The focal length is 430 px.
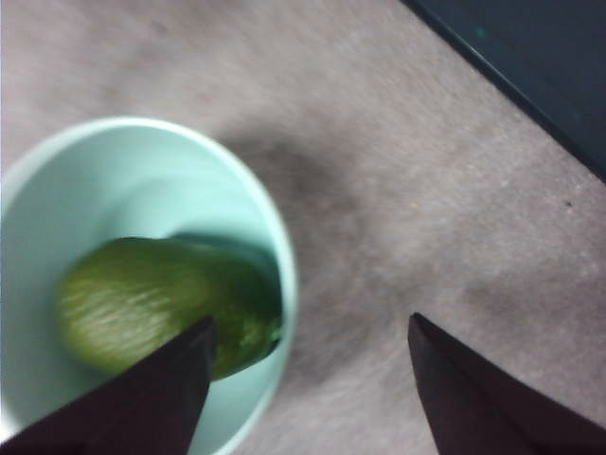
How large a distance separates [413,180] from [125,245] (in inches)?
4.55

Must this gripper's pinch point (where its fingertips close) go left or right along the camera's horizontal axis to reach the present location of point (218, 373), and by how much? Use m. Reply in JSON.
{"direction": "left", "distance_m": 0.032}

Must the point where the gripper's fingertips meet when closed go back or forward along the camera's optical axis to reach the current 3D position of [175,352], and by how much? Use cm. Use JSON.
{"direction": "back", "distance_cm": 2.4}

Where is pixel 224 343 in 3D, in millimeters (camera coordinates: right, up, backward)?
(-29, -39, -143)

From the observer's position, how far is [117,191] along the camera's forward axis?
6.89 inches

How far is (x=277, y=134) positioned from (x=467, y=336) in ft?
0.381

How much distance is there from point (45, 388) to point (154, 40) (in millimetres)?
159

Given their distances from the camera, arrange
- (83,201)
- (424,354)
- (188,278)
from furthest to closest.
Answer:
1. (83,201)
2. (188,278)
3. (424,354)

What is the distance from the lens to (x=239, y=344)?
0.146 m

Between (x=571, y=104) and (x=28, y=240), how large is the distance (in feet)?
0.692

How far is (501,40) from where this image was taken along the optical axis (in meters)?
0.169

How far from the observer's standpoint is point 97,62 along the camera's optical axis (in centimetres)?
21.3

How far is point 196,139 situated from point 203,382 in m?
0.074

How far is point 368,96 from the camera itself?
0.600ft

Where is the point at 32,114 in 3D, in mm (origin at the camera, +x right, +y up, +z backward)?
(-142, 57, -219)

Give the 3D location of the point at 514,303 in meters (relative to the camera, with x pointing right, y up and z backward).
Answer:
(0.079, -0.030, -0.166)

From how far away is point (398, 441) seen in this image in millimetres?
173

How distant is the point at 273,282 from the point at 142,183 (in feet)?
0.222

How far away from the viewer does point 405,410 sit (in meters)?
0.173

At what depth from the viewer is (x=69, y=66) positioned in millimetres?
216

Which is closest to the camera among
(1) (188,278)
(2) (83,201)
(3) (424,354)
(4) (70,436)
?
(4) (70,436)

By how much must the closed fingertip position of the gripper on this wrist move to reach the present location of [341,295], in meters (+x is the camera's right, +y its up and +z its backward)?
(0.012, 0.000, -0.058)

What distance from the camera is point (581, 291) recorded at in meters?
0.162

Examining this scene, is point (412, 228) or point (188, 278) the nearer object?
point (188, 278)

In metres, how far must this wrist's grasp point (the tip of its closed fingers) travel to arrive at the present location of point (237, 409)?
0.048

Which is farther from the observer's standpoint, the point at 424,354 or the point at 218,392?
the point at 218,392
